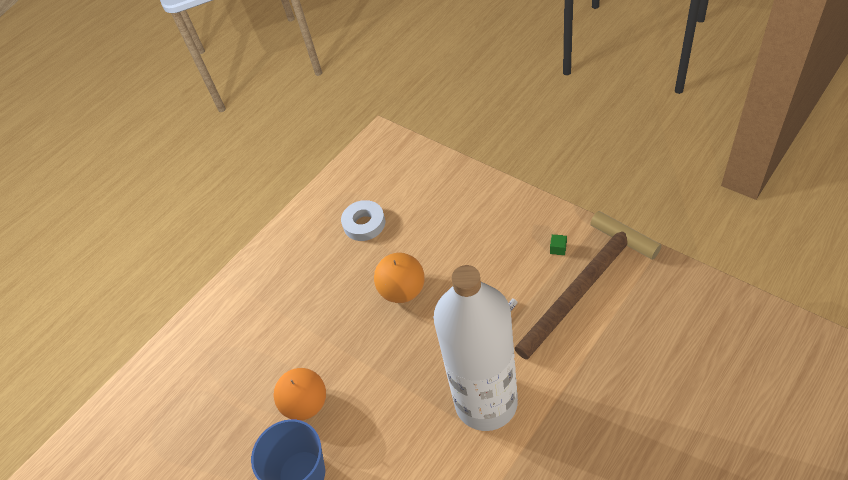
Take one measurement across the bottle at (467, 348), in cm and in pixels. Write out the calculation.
Actual span: about 8.2 cm
Edge pixels: (441, 350), (512, 345)
Span in pixels = sqrt((512 - 441)^2 + (350 - 345)^2) = 71 px
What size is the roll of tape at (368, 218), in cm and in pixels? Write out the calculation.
Actual span: about 7.1 cm
Edge pixels: (343, 227), (383, 213)
Span in pixels = sqrt((383 - 343)^2 + (227 - 213)^2) = 42 px
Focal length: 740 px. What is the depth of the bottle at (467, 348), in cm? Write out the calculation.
Distance from the camera = focal length * actual span / span in pixels = 740 * 8.2 / 71 = 85.5 cm
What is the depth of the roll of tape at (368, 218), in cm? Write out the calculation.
Distance from the camera = focal length * actual span / span in pixels = 740 * 7.1 / 42 = 125.1 cm
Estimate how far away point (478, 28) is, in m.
2.779
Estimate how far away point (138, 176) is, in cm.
254.9
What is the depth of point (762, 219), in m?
2.097
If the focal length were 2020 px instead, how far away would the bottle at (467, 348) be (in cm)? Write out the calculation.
Distance from the camera = focal length * actual span / span in pixels = 2020 * 8.2 / 71 = 233.3 cm
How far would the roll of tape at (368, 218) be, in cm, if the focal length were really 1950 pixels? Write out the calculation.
Distance from the camera = focal length * actual span / span in pixels = 1950 * 7.1 / 42 = 329.6 cm
